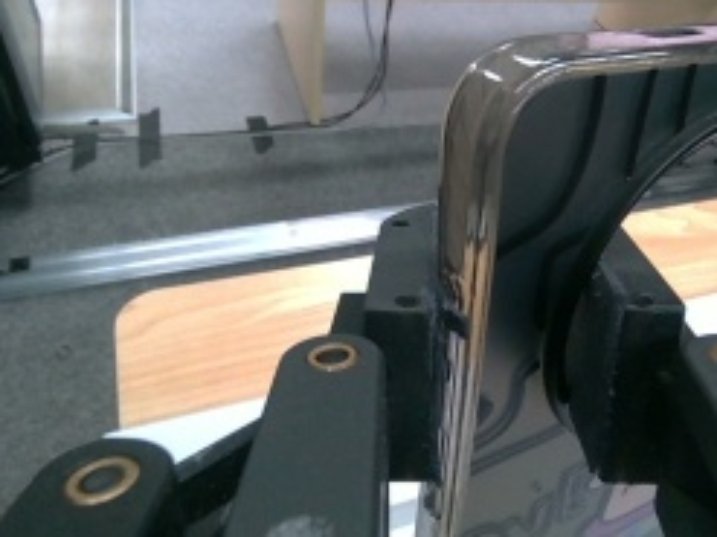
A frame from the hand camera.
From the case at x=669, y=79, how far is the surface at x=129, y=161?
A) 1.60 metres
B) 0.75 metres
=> A
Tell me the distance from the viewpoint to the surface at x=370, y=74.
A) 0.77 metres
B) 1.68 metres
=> B
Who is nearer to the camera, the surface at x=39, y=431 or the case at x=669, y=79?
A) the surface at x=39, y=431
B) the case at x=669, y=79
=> B
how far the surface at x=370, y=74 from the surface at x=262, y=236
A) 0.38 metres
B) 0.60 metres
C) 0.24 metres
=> B
